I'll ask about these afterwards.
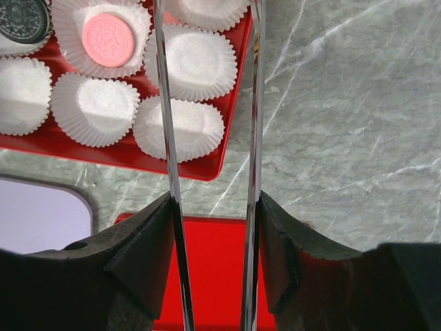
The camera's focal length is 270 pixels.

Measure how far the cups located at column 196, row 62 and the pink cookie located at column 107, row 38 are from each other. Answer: approx. 3.2 inches
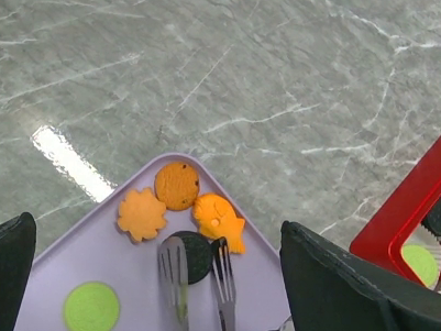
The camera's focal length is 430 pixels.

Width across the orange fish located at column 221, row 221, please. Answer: approx. 1.3 inches
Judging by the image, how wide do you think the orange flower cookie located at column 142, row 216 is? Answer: approx. 1.6 inches
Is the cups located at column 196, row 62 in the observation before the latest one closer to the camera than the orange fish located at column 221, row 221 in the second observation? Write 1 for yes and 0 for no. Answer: 1
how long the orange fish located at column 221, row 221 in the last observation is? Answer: approx. 2.0 inches
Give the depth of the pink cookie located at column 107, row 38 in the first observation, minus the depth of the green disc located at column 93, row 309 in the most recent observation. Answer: -4.1 inches
